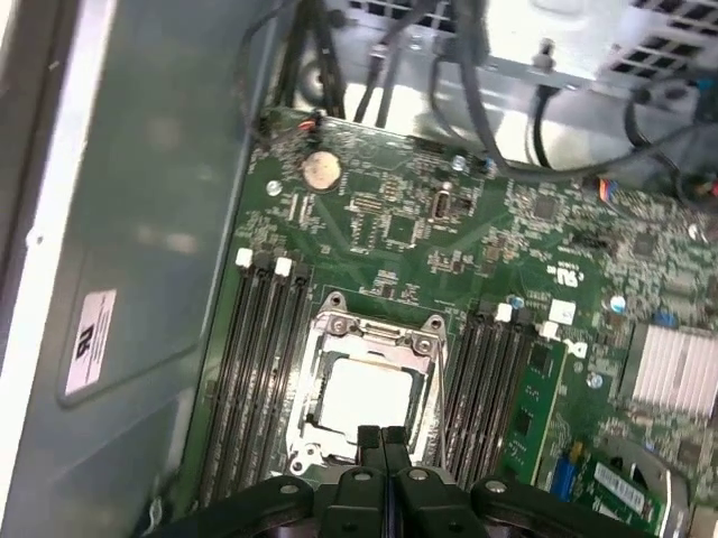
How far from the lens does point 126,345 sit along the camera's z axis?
155 mm

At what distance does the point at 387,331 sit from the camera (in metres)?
0.24

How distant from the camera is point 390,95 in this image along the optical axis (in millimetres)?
255

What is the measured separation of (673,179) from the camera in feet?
0.79

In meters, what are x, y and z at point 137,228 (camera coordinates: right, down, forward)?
(-0.071, -0.015, 0.143)

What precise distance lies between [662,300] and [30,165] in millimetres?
282

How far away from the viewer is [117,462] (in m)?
0.17

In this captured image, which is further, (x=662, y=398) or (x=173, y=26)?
(x=662, y=398)

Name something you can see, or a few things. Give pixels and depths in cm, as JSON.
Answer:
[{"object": "cover", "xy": [376, 330], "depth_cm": 23.6}, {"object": "cpu", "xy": [365, 393], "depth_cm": 23.4}, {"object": "finned heatsink", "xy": [673, 364], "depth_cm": 23.3}, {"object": "green motherboard", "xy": [392, 223], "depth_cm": 24.1}]

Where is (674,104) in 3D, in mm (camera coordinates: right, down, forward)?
(185, -98, 256)

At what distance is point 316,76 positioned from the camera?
0.833ft

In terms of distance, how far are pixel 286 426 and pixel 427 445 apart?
78 mm

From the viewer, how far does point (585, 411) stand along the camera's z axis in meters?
0.24

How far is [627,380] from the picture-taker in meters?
0.24

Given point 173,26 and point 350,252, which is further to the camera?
point 350,252

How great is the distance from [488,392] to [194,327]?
6.19 inches

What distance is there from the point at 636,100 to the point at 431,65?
0.12 metres

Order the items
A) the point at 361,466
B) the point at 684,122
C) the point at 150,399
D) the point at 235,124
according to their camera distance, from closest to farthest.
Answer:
the point at 361,466 < the point at 150,399 < the point at 235,124 < the point at 684,122
